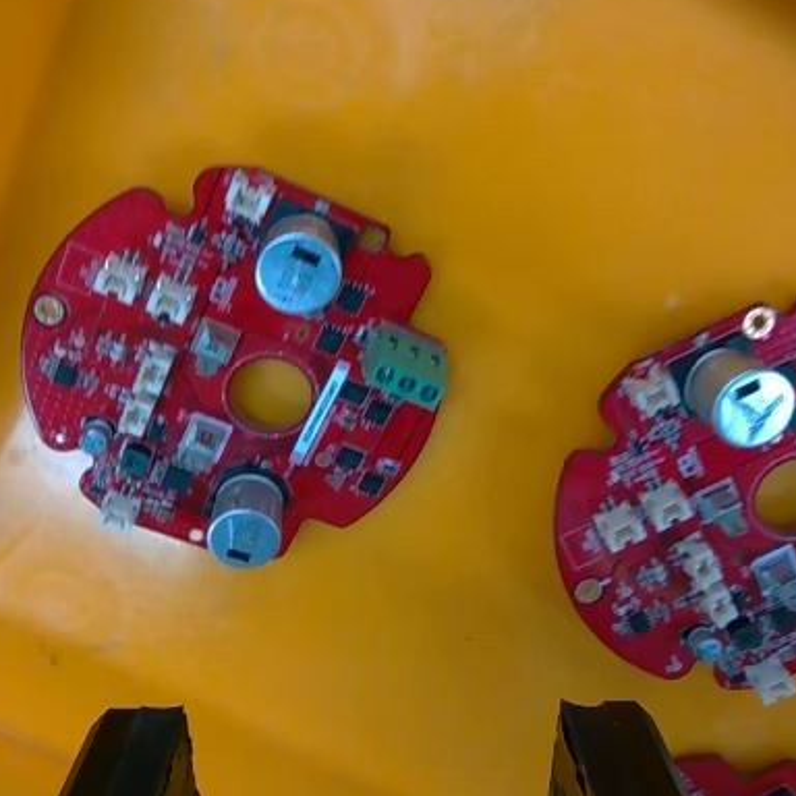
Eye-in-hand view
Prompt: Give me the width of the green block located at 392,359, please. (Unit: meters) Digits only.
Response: 0.018

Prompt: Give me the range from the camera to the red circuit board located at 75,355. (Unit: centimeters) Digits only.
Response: 17.5

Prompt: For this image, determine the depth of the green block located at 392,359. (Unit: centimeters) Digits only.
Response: 16.8

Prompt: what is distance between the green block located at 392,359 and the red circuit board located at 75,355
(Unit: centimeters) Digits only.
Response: 6.9

